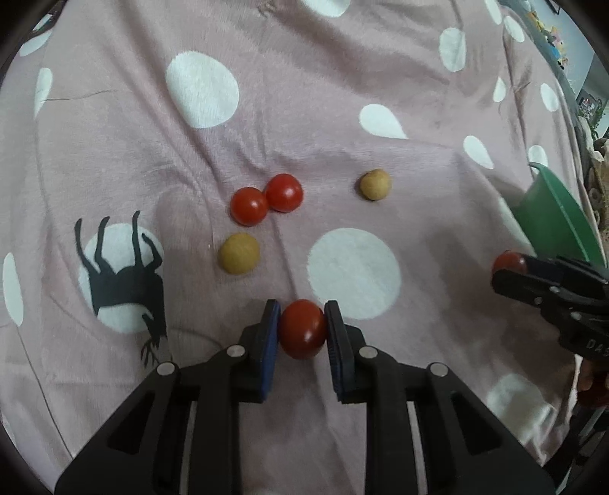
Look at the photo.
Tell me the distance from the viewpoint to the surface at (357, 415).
109 mm.
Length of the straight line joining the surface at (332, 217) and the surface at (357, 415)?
144 mm.
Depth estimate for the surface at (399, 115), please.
242 mm.
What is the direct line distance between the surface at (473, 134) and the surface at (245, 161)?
379 mm.
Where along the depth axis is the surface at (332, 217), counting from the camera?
184 mm.
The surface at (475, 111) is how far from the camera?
270 mm.
